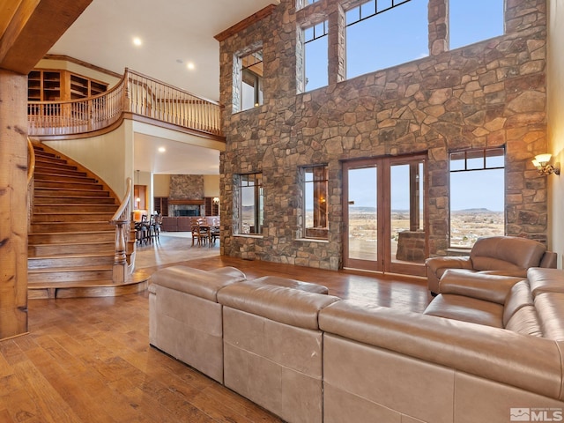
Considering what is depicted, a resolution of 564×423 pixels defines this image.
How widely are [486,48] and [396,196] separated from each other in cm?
247

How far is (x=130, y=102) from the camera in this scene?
19.2 ft

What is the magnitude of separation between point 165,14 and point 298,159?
4601mm

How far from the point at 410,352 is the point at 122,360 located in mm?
2130

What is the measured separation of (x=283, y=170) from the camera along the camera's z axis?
6465 mm

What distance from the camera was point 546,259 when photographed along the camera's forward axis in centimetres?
316

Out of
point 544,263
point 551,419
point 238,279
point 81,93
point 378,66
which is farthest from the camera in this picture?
point 81,93

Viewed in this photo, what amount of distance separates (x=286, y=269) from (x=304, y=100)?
11.3 feet

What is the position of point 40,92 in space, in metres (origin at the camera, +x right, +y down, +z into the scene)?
(-7.26, -3.58, 8.99)

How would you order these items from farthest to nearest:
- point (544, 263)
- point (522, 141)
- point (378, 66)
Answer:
point (378, 66) → point (522, 141) → point (544, 263)

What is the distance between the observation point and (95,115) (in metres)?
7.11

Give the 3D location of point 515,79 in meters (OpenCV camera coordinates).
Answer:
(3.18, -1.80, 4.09)

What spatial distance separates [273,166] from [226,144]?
1.76m

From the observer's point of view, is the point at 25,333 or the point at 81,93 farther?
the point at 81,93

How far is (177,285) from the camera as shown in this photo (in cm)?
212

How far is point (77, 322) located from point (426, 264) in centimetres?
399

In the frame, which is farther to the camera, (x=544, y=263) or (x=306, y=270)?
(x=306, y=270)

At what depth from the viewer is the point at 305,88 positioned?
6371mm

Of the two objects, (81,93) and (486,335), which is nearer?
(486,335)

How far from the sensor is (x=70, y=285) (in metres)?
3.93

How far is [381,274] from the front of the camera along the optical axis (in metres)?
5.26

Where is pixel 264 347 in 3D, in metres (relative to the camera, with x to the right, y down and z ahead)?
(-0.09, 0.73, 1.60)

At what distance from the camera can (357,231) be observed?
223 inches
